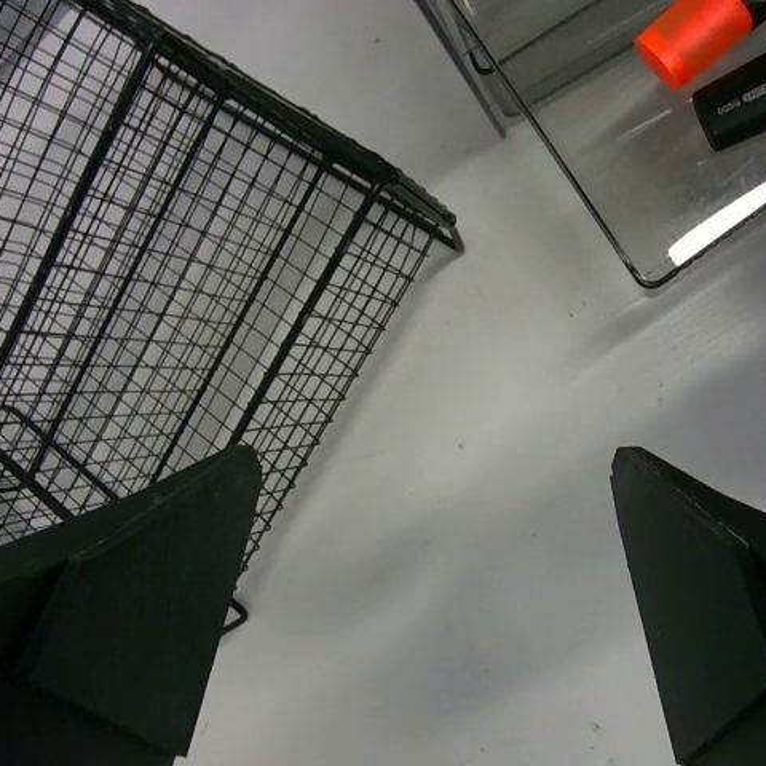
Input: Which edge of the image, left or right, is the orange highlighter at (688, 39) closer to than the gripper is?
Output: right
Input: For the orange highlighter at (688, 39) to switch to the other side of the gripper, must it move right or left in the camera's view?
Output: left
